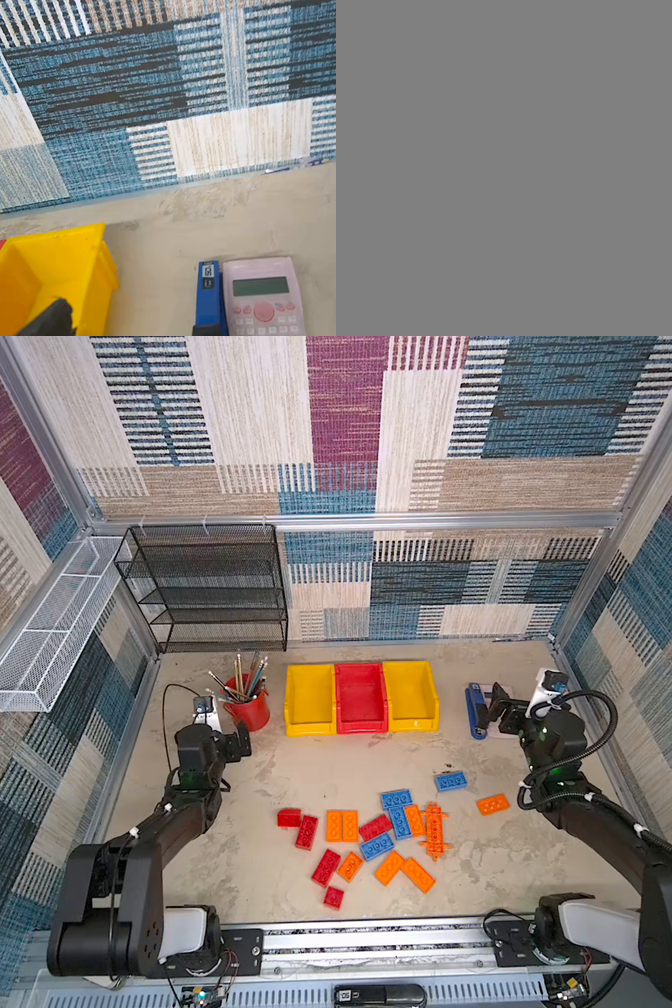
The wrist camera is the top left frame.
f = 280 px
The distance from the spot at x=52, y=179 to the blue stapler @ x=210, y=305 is 392 mm.
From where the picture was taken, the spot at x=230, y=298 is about 302 mm away.
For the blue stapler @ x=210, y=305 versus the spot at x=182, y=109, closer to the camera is the blue stapler @ x=210, y=305.
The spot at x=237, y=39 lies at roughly 407 mm from the camera.
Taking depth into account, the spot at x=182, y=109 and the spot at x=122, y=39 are 135 mm apart.
